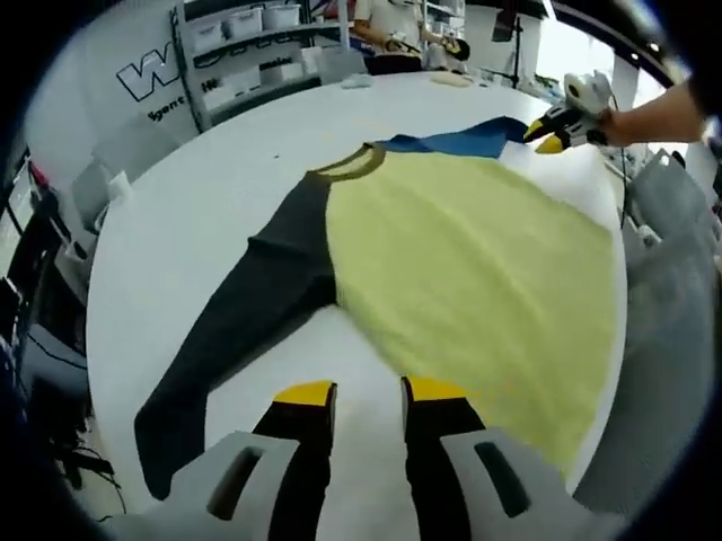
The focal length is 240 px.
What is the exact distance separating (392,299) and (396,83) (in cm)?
104.2

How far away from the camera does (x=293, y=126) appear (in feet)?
1.56

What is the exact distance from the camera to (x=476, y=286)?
0.649ft

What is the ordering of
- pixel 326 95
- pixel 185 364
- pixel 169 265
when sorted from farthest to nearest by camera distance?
pixel 326 95 → pixel 169 265 → pixel 185 364

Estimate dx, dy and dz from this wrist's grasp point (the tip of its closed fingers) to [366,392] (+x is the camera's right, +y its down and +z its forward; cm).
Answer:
(0.3, 3.6, 3.0)

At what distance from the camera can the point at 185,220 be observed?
0.29 m

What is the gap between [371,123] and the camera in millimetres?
451

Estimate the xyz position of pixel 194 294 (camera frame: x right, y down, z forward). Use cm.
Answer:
(-18.4, 2.6, 20.9)

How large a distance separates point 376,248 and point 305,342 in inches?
4.22

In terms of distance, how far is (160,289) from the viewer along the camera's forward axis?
8.50 inches

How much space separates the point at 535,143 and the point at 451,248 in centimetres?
49.1

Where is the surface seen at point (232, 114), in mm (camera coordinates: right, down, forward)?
(-1267, -1491, 1667)

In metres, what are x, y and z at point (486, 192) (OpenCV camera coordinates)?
(0.165, -0.107, 0.285)

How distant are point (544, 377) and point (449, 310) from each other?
106 millimetres

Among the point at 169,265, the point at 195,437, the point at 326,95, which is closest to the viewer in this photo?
the point at 195,437

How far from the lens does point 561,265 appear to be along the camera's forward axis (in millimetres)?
207

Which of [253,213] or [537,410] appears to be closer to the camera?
[537,410]

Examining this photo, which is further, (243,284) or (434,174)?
(434,174)

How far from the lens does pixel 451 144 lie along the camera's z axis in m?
0.37

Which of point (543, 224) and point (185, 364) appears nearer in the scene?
point (185, 364)

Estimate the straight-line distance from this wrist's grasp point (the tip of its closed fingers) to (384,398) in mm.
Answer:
51

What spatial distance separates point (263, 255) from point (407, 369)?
0.18 m

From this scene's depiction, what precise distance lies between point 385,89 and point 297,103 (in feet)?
1.09

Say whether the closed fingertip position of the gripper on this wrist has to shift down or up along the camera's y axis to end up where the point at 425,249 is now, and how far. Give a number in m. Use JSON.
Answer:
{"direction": "up", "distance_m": 0.070}

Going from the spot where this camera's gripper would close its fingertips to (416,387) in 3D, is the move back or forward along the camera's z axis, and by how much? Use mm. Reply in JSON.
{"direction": "back", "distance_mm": 30}

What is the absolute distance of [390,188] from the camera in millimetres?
287

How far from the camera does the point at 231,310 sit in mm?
195
